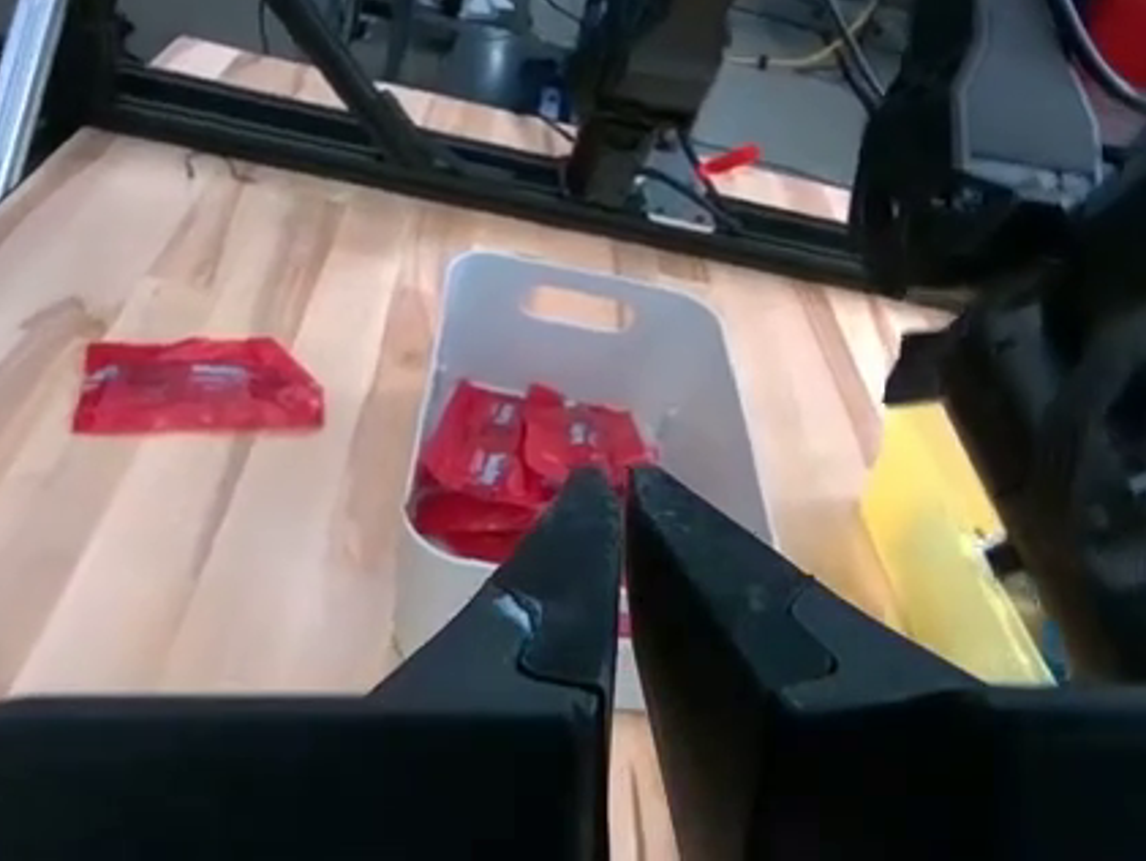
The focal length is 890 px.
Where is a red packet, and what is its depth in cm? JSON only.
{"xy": [191, 385], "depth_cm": 42.1}
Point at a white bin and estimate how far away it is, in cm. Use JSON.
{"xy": [651, 369], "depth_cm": 47.0}
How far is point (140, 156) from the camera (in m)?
0.585
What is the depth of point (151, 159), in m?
0.586
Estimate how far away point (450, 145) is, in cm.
66.6
